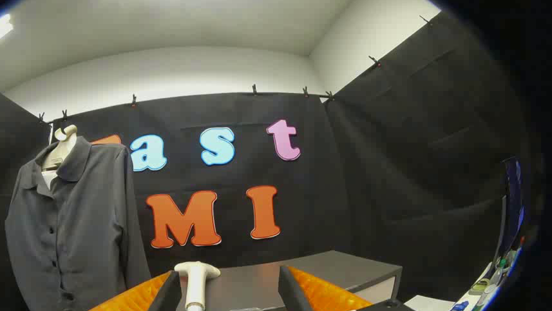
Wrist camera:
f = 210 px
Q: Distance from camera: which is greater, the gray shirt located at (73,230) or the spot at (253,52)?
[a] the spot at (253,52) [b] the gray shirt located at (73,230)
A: a
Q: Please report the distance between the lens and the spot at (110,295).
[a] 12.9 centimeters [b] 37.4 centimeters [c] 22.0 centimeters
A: c
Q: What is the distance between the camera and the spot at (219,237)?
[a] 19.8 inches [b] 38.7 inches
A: b
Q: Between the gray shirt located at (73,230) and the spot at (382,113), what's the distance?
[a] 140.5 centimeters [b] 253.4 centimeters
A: a
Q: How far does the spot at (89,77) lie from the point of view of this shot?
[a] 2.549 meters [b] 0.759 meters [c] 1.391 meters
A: c
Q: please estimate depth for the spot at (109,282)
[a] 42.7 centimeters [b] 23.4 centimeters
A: b
